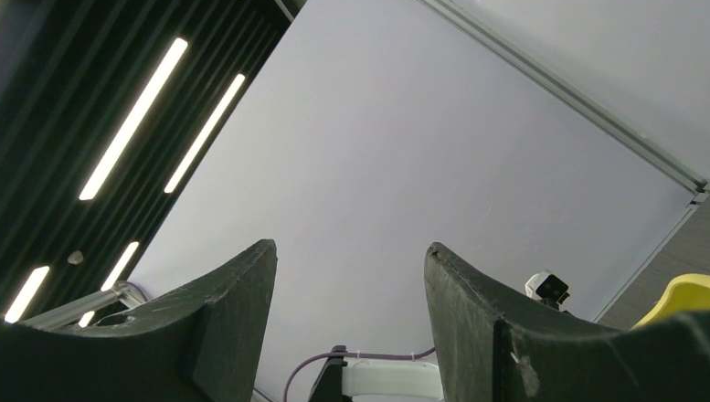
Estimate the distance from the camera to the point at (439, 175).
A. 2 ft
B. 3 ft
B. 3 ft

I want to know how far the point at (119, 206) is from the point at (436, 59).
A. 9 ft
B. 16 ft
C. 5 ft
A. 9 ft

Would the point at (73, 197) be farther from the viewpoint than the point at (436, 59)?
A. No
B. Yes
B. Yes

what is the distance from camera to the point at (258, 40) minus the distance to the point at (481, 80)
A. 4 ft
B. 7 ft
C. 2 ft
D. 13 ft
B. 7 ft

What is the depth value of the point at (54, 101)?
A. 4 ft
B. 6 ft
B. 6 ft

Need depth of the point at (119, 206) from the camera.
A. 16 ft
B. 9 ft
B. 9 ft

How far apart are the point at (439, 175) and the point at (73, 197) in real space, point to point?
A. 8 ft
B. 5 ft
A. 8 ft

